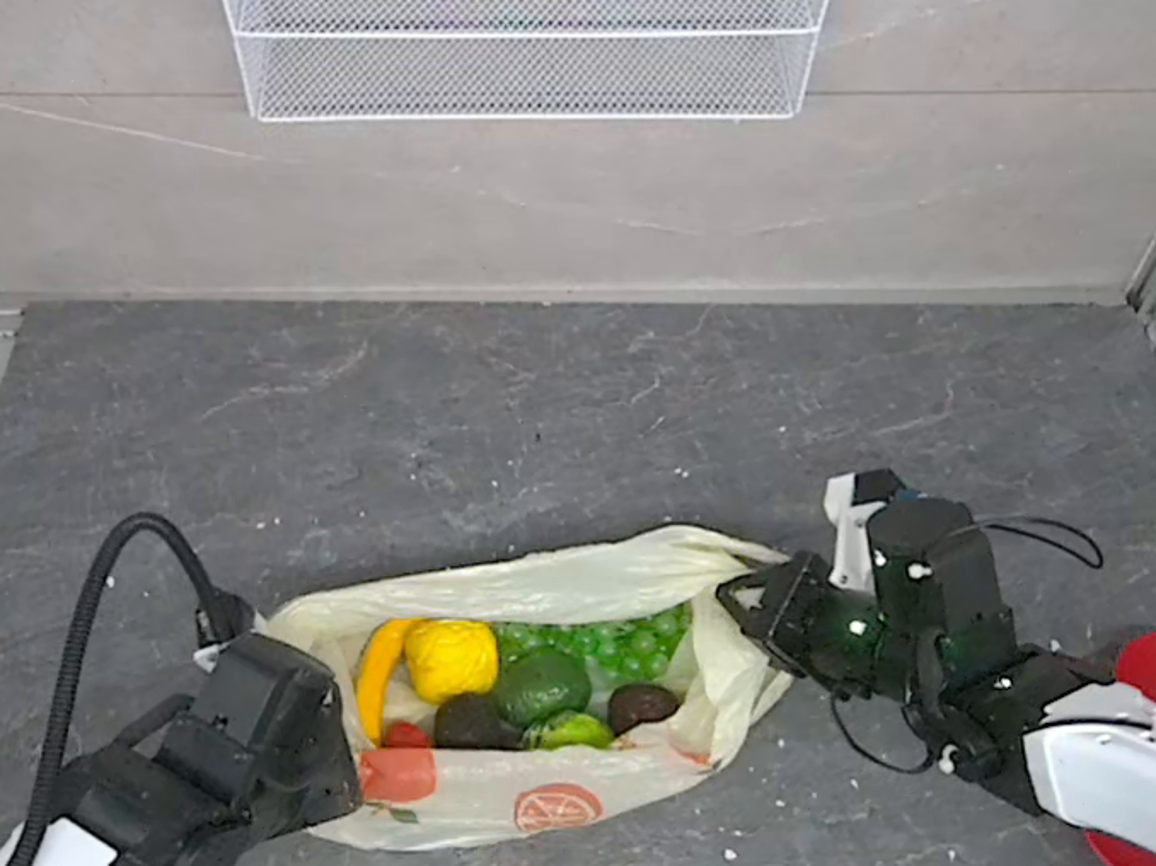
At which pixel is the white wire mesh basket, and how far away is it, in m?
(616, 19), 0.902 m
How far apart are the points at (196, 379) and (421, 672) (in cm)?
40.5
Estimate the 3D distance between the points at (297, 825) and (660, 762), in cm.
23.3
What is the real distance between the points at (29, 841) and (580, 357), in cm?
74.4
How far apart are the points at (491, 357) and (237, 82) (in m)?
0.375
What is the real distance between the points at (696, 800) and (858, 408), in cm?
42.0
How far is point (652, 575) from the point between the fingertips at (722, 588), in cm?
5.6
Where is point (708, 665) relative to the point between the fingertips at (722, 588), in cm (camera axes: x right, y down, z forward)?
-1.8, 4.5, -4.9
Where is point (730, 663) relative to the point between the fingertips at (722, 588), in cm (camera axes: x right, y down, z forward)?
-0.4, 4.2, -5.4
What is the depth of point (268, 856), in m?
0.885
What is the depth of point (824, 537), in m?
1.056
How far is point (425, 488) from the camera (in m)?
1.090
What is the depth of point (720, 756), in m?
0.813
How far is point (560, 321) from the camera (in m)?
1.225
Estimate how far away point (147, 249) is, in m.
1.220
